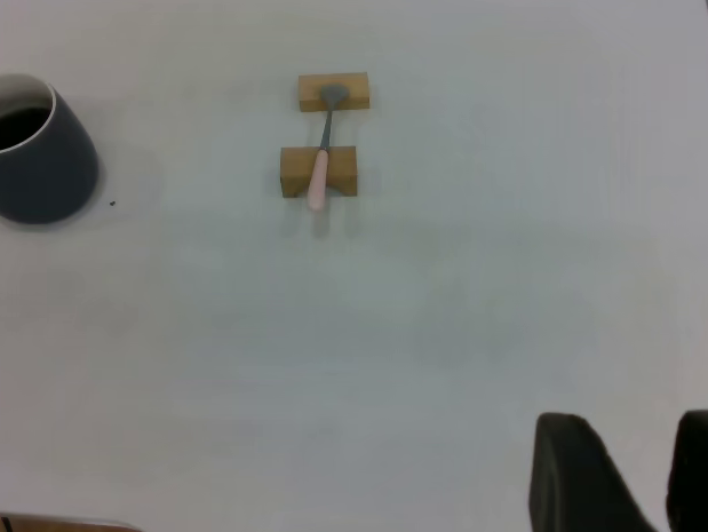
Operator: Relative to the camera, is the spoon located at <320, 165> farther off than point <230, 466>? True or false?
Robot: true
